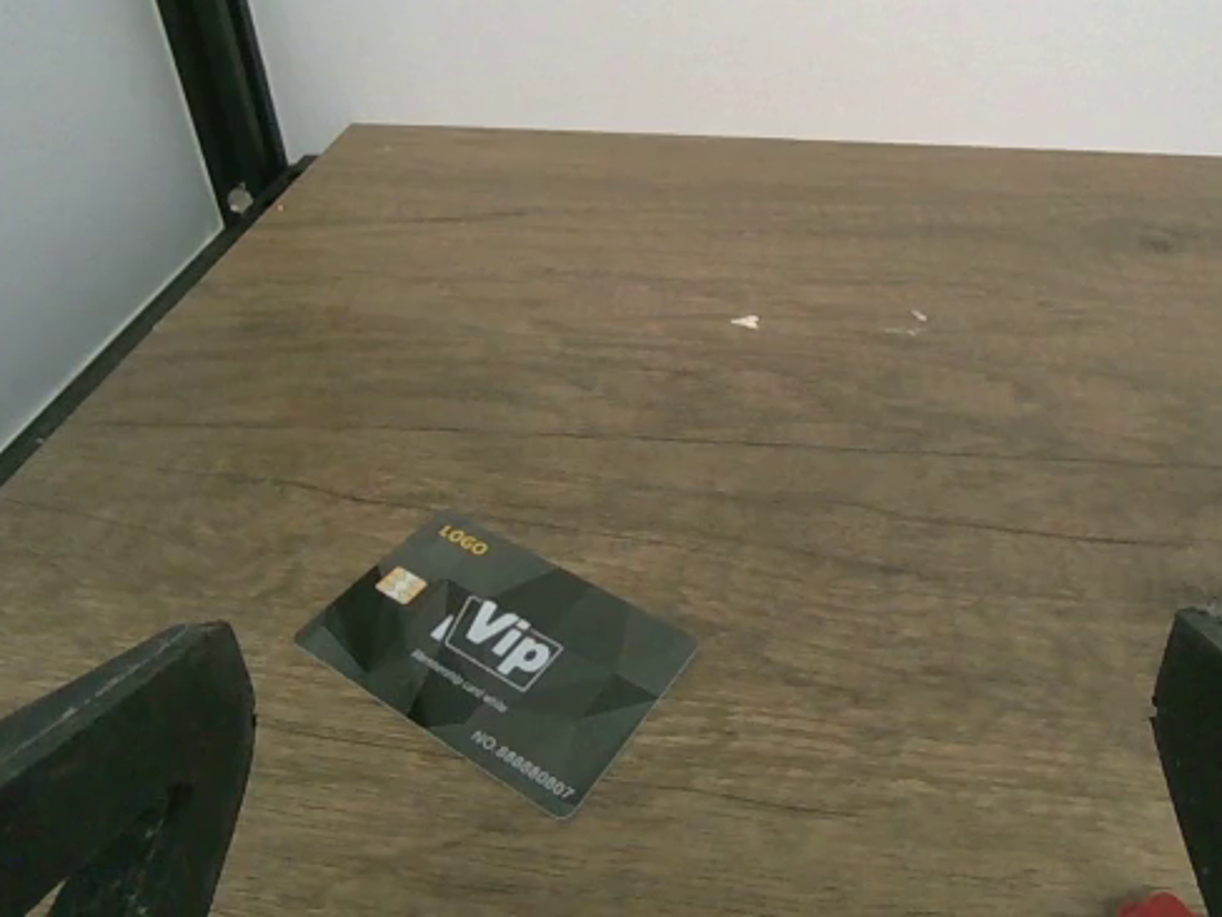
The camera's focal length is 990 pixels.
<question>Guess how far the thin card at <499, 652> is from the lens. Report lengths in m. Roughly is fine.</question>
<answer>Maybe 0.24 meters.</answer>
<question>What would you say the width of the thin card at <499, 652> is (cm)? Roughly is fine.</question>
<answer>Somewhere near 5 centimeters.</answer>
